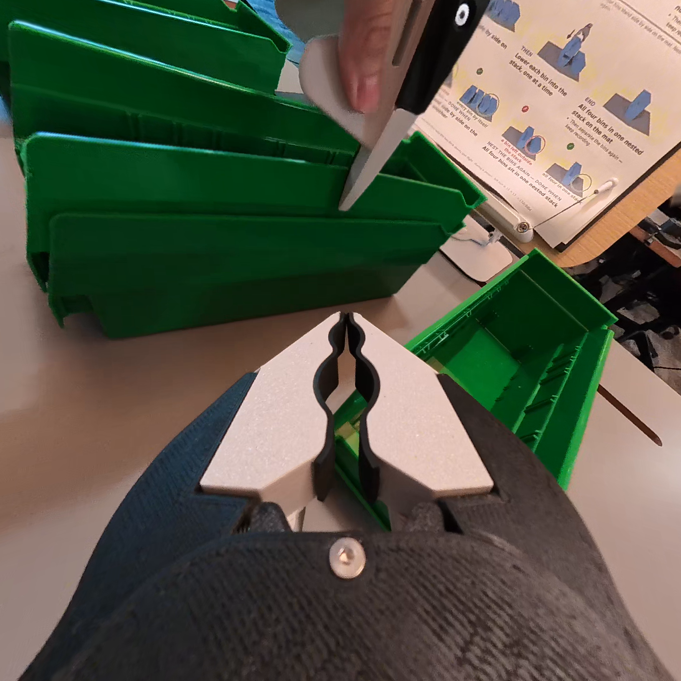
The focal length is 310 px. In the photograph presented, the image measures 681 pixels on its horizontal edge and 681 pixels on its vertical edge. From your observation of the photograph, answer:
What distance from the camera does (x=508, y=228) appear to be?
1.139 feet

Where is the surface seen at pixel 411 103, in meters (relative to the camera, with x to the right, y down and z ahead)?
(0.034, -0.112, 0.147)

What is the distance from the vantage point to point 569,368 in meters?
0.262

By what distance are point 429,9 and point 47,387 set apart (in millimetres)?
267

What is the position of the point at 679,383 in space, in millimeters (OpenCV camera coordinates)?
(2452, 315, 2181)

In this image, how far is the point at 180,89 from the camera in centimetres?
18.3

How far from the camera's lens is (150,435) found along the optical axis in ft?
0.614

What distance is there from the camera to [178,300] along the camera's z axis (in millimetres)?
200

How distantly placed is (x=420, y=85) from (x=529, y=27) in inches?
12.73

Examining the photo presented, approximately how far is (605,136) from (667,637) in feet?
1.474

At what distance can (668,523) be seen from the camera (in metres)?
0.310

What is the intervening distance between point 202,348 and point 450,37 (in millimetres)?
222

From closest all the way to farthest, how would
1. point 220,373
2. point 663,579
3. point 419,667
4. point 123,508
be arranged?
point 419,667, point 123,508, point 220,373, point 663,579

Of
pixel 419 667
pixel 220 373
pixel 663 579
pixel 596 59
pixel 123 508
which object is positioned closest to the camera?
pixel 419 667

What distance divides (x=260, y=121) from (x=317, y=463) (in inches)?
9.23

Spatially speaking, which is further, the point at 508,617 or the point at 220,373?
the point at 220,373

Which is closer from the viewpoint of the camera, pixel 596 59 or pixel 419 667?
pixel 419 667

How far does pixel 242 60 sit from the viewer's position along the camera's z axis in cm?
36.1

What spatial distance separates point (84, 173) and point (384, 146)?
0.133 m

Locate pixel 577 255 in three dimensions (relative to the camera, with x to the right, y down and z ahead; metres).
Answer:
(0.262, -0.092, 0.336)

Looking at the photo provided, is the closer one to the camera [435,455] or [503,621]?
[503,621]

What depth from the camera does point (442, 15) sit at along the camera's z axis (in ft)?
0.407

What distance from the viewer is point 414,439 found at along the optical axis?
0.073 metres
